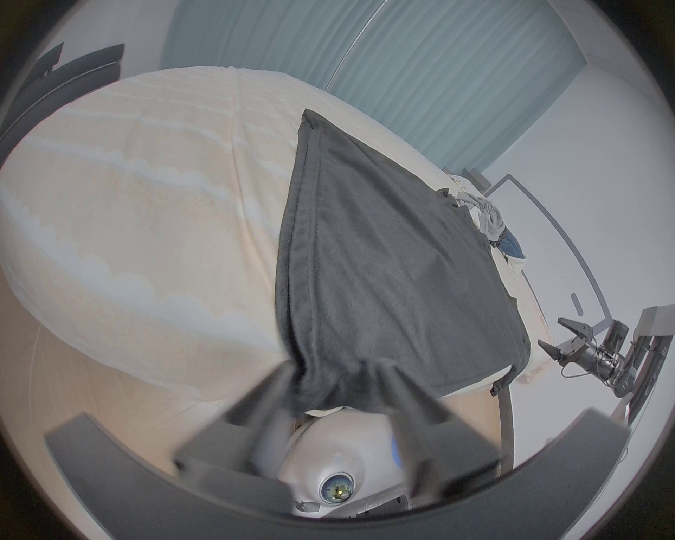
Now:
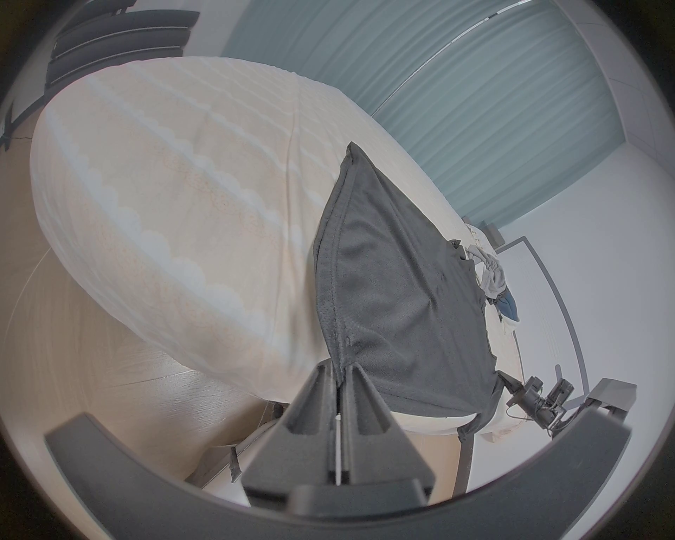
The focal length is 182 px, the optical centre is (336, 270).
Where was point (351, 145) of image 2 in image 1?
[306, 111]
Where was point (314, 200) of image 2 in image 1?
[271, 169]
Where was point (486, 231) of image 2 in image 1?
[470, 178]
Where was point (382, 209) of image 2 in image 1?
[355, 165]
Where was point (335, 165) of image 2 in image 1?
[291, 132]
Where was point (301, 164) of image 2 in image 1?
[249, 138]
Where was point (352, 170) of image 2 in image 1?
[314, 134]
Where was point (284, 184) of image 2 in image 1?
[232, 160]
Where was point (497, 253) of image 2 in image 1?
[486, 196]
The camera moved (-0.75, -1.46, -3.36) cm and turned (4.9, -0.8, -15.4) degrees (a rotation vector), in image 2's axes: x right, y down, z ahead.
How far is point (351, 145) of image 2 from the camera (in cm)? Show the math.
In image 1: (306, 111)
Lens distortion: too large to triangulate
Estimated depth ≈ 32.0 cm
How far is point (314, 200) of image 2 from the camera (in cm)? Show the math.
In image 1: (271, 169)
Lens distortion: too large to triangulate
Estimated depth ≈ 18.7 cm
